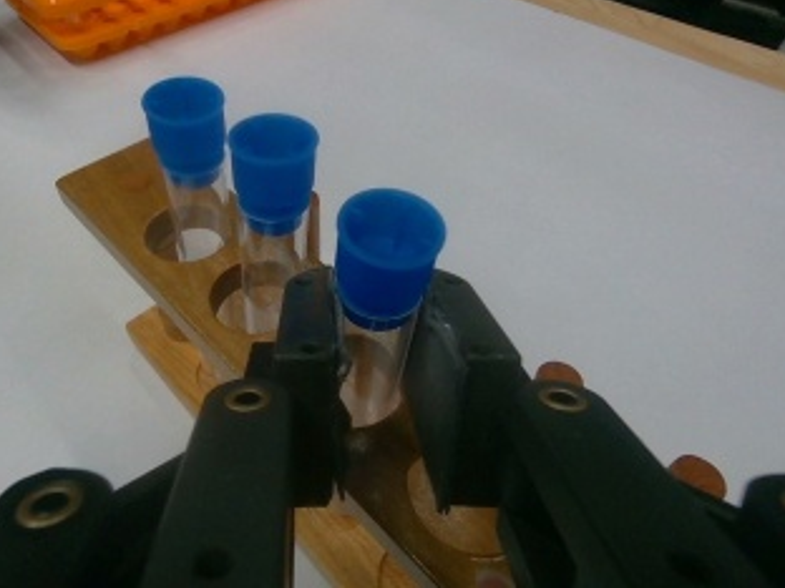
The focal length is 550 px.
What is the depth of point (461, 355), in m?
0.074
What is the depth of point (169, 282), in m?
0.131
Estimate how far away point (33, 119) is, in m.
0.335
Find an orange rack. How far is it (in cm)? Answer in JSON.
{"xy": [94, 18], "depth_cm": 36.9}
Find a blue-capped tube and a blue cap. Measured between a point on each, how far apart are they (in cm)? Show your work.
Blue-capped tube: pixel (381, 270), depth ≈ 6.9 cm
Blue cap: pixel (272, 141), depth ≈ 9.0 cm
Gap in the image plane ≈ 2.7 cm
Depth gap = 9.0 − 6.9 = 2.1 cm
Straight-line distance = √(gap in the image plane² + depth gap²) = √(2.7² + 2.1²) = 3.4 cm
